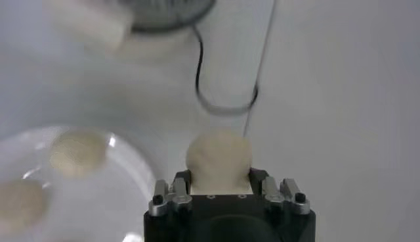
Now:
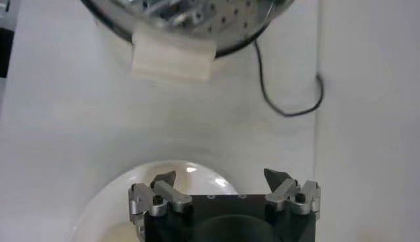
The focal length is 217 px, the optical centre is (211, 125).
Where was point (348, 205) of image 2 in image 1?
hidden
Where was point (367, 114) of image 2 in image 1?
[294, 128]
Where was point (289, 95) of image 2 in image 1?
[225, 94]
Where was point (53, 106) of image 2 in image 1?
out of view
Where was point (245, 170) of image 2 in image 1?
[167, 153]
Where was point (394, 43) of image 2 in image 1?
[328, 72]
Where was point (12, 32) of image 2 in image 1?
out of view
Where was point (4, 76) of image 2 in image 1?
out of view
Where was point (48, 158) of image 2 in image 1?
out of view
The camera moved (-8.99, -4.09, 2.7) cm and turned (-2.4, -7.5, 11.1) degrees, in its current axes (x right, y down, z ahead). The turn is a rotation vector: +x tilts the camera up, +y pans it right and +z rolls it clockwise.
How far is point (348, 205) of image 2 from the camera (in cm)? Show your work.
In image 1: hidden, so can't triangulate
Depth by eye ≈ 49.5 cm
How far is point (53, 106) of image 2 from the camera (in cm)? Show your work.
In image 1: out of view, so can't triangulate
Depth by eye ≈ 36.1 cm
